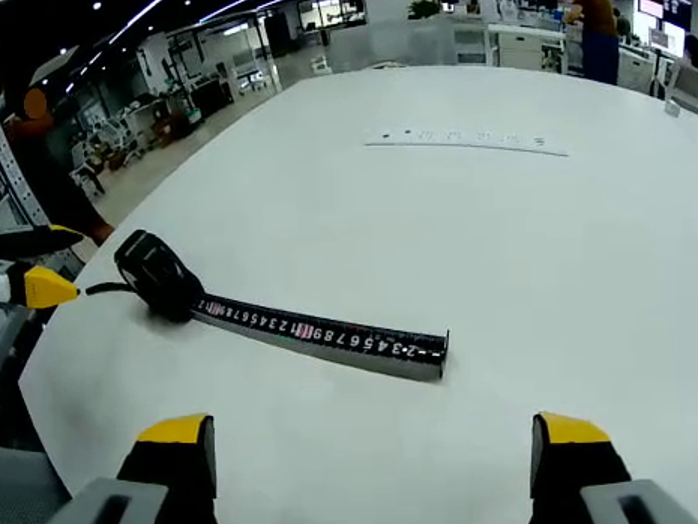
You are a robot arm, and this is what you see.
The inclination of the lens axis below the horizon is 44°.
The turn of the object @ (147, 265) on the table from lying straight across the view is 14°.
